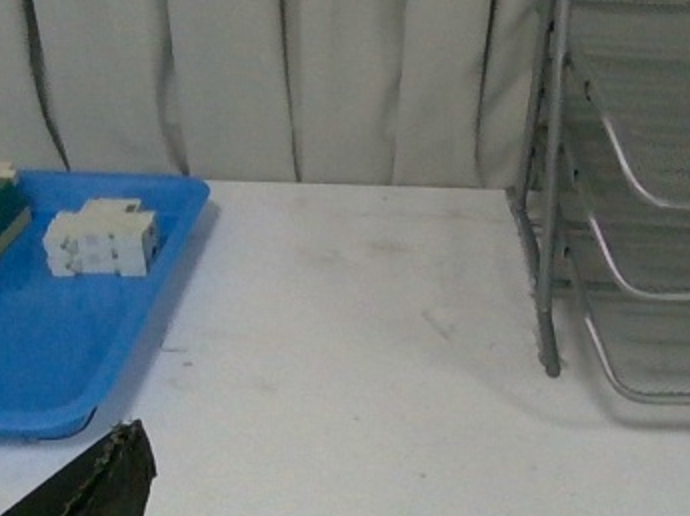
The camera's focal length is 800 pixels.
Input: Is the white terminal block at (107, 235) narrow enough relative to a 10 cm gripper opening?
Output: Yes.
Input: In which direction, left or right, would the white terminal block at (107, 235) need to slide to be horizontally centred in this wrist-camera image?
Output: Right.
